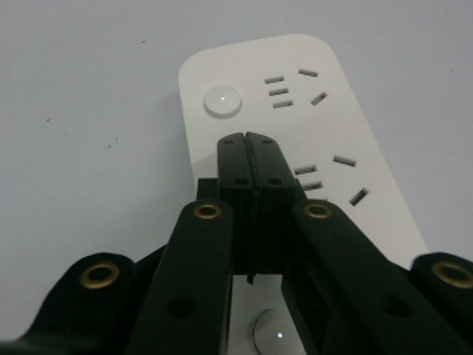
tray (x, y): tray not found
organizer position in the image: no organizer in view
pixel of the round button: (x=222, y=101)
